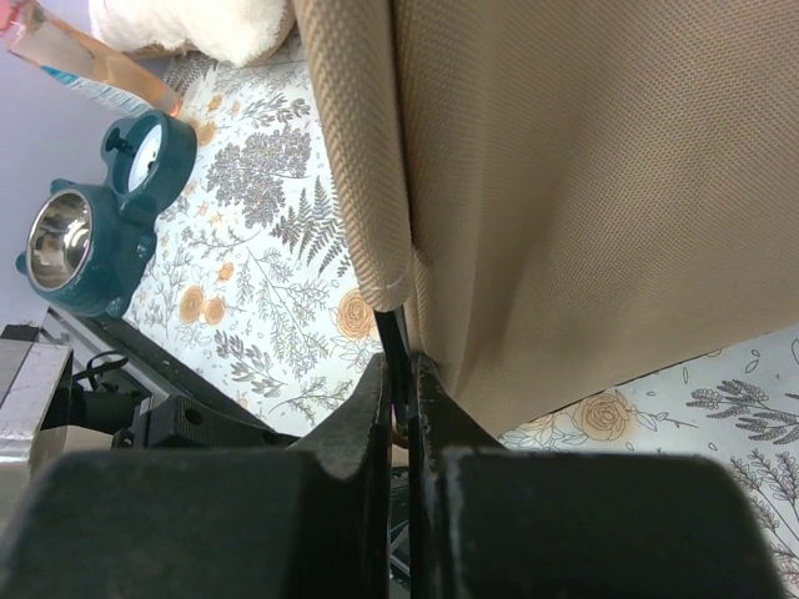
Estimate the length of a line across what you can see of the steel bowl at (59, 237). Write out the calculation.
True span ~ 11.6 cm
Opposite edges: (52, 289), (66, 189)
Span in pixels = sqrt((66 - 52)**2 + (289 - 189)**2) = 101 px
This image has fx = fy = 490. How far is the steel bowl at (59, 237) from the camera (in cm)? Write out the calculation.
Depth = focal length * true span / span in pixels = 490 * 11.6 / 101 = 56.3 cm
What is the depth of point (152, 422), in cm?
17.6
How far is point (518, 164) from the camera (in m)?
0.128
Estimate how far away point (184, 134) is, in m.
0.551
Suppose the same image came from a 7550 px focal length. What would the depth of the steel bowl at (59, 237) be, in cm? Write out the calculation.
Depth = focal length * true span / span in pixels = 7550 * 11.6 / 101 = 867.1 cm
